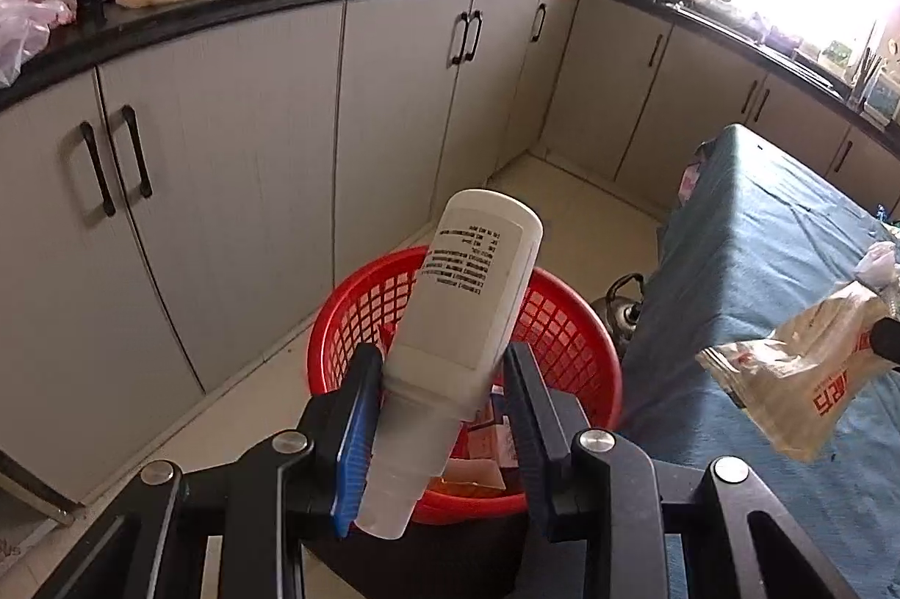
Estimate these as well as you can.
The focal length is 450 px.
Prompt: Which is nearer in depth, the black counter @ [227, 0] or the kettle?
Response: The black counter.

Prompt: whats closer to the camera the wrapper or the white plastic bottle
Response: The white plastic bottle.

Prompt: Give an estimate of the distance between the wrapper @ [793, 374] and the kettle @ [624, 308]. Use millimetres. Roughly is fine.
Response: 964 mm.

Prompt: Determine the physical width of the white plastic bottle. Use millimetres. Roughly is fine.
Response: 27 mm.

